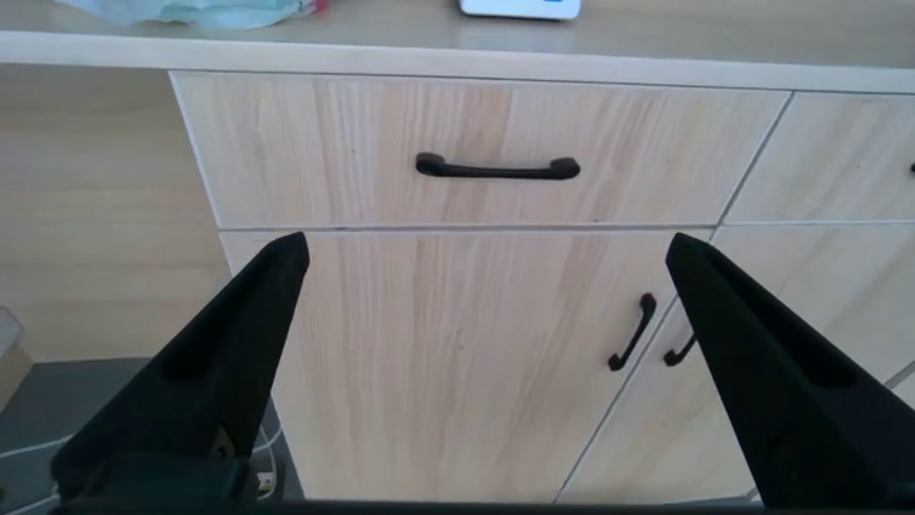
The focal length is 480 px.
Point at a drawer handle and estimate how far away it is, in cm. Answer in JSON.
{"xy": [498, 169], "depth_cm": 37.5}
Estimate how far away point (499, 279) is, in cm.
47.8
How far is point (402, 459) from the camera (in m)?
0.731
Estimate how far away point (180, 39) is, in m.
0.303
